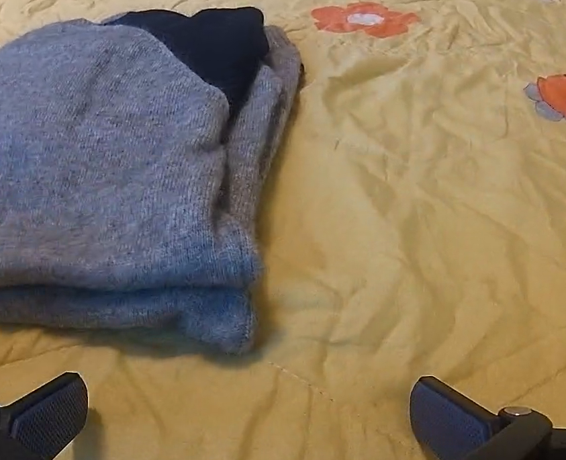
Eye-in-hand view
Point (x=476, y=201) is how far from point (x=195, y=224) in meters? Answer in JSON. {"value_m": 0.135}
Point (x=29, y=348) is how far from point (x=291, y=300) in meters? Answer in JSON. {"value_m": 0.099}
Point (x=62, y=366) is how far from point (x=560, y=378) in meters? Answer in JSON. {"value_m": 0.175}
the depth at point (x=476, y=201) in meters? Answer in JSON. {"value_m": 0.222}
